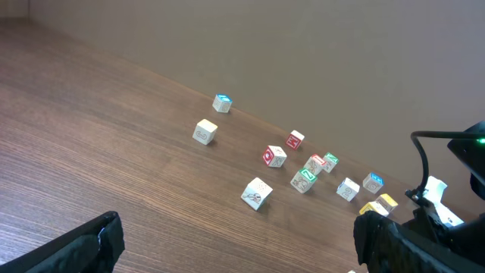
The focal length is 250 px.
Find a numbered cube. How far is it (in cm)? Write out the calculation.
Position in the image: (258, 190)
Edge pixels: (248, 203), (264, 183)
Size in pixels = √((264 − 248)² + (203 − 183)²) = 26 px
Physical size ≈ 3.8 cm
Distance from the camera = focal length × physical size / size in pixels = 250 × 3.8 / 26 = 36.5 cm
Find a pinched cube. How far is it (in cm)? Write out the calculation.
Position in the image: (273, 155)
Edge pixels: (265, 151), (284, 162)
Size in pixels = √((284 − 265)² + (162 − 151)²) = 22 px
Physical size ≈ 4.0 cm
Distance from the camera = focal length × physical size / size in pixels = 250 × 4.0 / 22 = 45.5 cm
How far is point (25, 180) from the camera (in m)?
0.25
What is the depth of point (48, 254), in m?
0.06
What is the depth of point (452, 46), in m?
0.51
